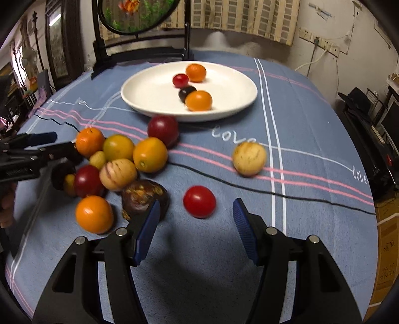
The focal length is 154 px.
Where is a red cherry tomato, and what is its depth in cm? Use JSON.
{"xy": [199, 201], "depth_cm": 12.7}
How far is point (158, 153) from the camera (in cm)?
15.0
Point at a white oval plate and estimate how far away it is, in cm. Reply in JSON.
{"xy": [149, 97], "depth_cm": 26.3}
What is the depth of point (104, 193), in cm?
15.0
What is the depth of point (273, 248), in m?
0.060
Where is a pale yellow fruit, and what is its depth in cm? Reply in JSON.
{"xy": [249, 158], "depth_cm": 15.0}
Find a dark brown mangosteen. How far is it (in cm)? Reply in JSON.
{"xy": [143, 195], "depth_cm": 12.8}
